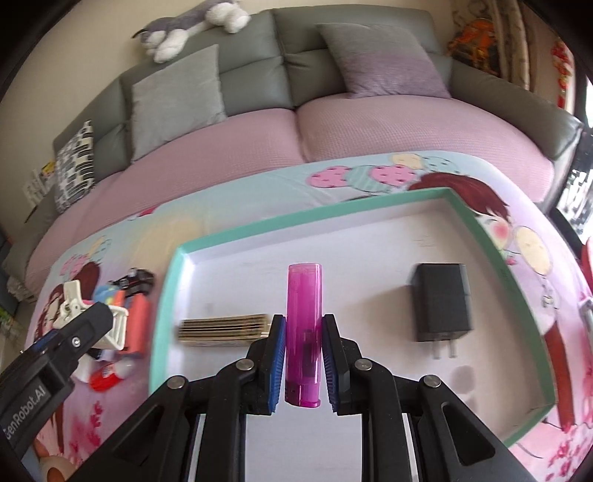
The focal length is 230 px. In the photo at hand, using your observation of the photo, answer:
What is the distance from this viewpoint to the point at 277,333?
0.098 meters

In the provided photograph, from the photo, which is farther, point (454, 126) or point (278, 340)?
point (454, 126)

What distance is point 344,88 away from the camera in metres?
0.645

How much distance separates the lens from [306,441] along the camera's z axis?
11.9 centimetres

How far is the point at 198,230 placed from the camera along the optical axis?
274 mm

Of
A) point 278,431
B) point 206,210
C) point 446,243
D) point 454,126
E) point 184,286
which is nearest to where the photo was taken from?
point 278,431

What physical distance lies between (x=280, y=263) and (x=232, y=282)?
0.050 metres

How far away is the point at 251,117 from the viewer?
0.625 m

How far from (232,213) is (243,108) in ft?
2.201

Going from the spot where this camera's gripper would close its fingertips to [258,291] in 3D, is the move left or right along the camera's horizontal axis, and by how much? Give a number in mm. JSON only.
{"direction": "left", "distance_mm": 38}

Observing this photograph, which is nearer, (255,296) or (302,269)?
(302,269)

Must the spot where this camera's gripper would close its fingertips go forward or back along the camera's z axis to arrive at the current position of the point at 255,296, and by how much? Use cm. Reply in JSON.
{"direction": "forward", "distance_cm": 6.7}

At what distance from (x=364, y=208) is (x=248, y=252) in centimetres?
12.4

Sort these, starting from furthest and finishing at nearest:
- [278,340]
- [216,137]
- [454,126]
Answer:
1. [216,137]
2. [454,126]
3. [278,340]

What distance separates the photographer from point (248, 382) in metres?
0.072

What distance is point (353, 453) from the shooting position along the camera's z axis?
0.354 ft

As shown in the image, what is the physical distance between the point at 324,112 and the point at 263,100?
0.335 metres

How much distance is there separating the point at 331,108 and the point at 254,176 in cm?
39.4

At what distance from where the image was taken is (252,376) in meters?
0.073

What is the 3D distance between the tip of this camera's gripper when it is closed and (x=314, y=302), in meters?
0.018

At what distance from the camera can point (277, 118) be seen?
1.968ft

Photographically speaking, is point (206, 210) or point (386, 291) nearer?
point (386, 291)

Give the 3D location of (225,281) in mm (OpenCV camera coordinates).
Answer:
(-73, 19, 213)

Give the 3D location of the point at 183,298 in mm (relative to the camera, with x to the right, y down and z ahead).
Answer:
(-117, 36, 205)

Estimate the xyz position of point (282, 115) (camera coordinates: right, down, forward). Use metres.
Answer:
(-0.061, -0.486, 0.642)

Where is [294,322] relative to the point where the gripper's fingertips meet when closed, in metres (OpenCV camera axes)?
(-0.004, -0.005, -0.011)

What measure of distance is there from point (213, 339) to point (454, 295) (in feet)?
0.591
